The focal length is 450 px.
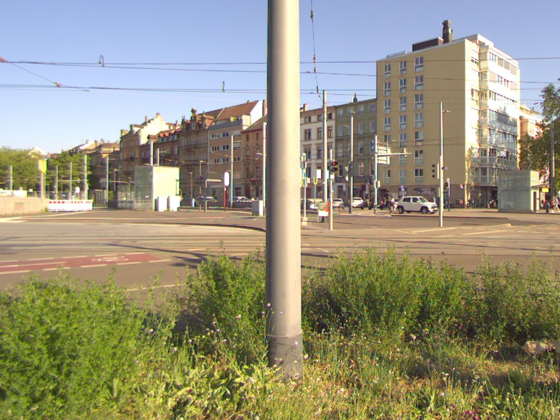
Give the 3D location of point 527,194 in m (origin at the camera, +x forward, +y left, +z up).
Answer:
(42.63, -24.99, 1.44)

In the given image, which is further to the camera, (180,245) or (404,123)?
(404,123)

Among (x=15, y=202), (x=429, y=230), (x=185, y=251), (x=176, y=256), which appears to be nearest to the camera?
(x=176, y=256)

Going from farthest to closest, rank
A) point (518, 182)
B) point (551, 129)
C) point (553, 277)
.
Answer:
1. point (551, 129)
2. point (518, 182)
3. point (553, 277)

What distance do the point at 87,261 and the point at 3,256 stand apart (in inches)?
93.1

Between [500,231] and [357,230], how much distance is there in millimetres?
5842

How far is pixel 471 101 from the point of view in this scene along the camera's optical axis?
61.1 metres

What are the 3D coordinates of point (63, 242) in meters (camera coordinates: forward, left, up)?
(15.11, 6.55, -0.93)

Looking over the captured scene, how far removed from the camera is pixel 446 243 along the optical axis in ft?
43.5

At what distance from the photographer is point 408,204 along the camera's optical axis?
4041cm

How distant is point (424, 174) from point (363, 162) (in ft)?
39.4

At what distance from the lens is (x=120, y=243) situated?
47.3 feet

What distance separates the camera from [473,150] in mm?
61855

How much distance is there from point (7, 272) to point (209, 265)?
369 cm

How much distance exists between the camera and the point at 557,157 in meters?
53.4

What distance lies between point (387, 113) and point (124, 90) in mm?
54507

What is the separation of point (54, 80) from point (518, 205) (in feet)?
137

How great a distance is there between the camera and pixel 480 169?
6386cm

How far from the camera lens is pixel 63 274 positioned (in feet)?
29.9

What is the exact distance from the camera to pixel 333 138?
78183 mm

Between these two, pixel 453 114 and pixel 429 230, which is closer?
pixel 429 230

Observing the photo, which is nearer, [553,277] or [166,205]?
[553,277]

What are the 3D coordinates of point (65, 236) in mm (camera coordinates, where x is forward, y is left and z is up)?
(17153, 7360, -857)
